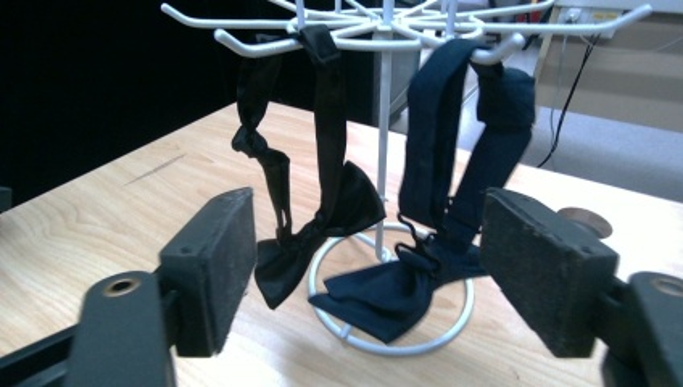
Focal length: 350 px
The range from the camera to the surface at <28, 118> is 736 mm.
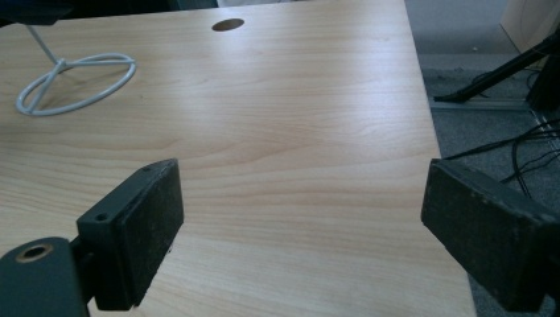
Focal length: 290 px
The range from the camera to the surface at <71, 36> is 496 mm.
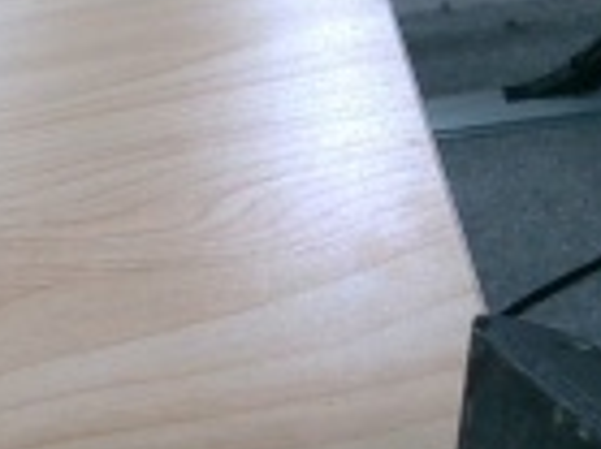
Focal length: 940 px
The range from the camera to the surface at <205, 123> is 245 mm.
